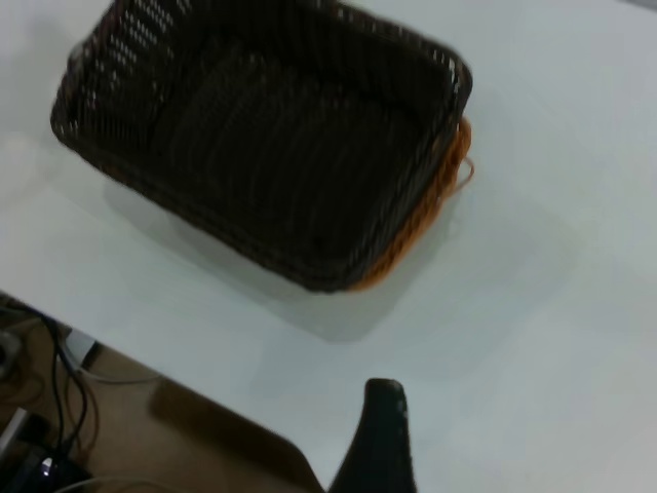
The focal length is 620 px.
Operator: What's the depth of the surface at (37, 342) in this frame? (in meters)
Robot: 1.578m
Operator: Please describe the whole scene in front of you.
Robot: A dark, empty rectangular basket rests on a white table, with an orange textured item peeking out along its right side. Beyond the table's edge at the lower left, cables and other items can be seen over a brownish floor. A dark gripper part reaches in from the bottom of the view.
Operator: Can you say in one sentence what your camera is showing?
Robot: An empty dark woven basket sits on a white tabletop, with something orange partly hidden beneath or behind it.
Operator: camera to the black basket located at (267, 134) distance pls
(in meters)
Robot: 0.563m
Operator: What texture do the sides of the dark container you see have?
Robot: A woven, wicker-like texture
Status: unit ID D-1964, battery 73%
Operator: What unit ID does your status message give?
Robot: The unit ID is D-1964.
